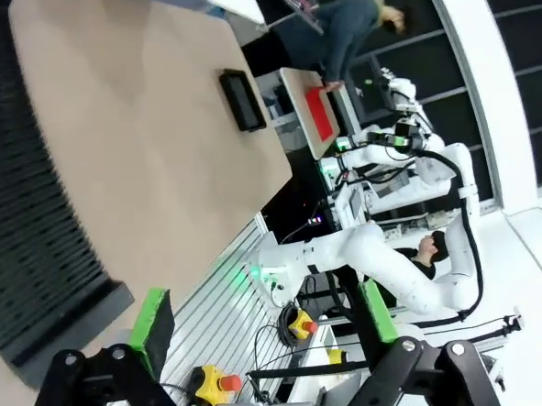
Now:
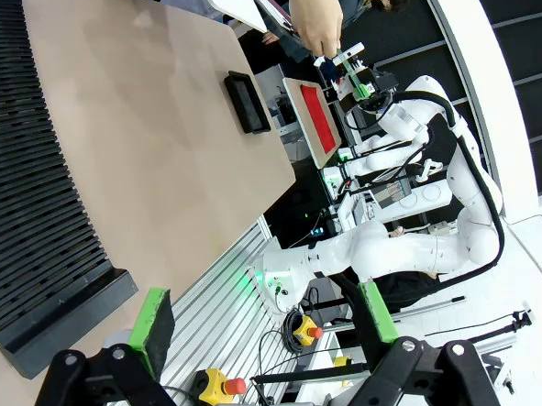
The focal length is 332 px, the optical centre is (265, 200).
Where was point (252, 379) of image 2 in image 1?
[247, 375]
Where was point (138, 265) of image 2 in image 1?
[134, 275]
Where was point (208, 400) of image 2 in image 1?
[204, 396]
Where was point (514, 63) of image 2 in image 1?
[516, 54]
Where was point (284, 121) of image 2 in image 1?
[282, 110]
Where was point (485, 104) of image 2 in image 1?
[484, 94]
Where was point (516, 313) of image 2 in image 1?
[507, 318]
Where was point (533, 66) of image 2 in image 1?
[535, 57]
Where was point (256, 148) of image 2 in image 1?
[252, 146]
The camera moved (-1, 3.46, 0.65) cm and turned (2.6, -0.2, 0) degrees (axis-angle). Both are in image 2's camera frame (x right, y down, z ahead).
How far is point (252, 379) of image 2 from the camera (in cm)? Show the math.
In image 1: (247, 375)
Lens distortion: too large to triangulate
Depth ≈ 79.1 cm
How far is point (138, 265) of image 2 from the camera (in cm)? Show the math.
In image 1: (134, 275)
Lens distortion: too large to triangulate
Depth ≈ 43.9 cm
